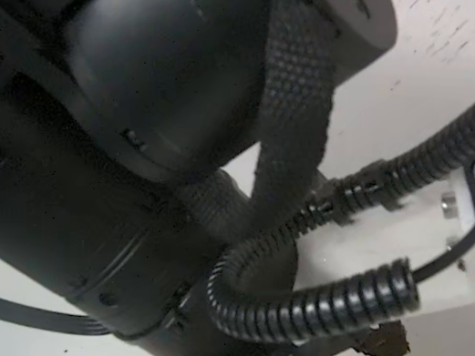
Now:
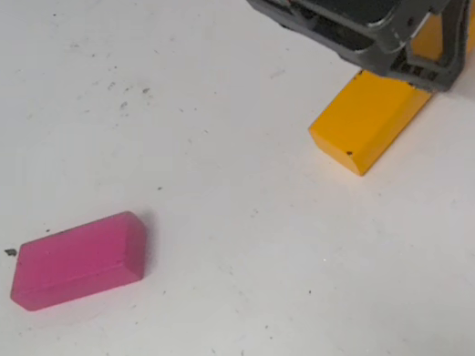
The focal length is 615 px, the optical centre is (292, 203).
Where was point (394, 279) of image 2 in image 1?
out of view
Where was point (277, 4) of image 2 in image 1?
moved
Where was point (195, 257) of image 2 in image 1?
hidden
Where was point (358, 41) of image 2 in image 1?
moved
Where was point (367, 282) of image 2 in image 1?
out of view
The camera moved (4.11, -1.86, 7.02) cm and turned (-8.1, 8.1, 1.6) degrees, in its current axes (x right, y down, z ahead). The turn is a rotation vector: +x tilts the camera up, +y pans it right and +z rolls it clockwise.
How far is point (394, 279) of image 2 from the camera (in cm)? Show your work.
Match in image 1: out of view, so can't triangulate
Estimated depth: about 23.5 cm
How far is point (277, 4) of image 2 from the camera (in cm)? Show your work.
Match in image 1: it moved, so can't triangulate
Estimated depth: about 21.4 cm
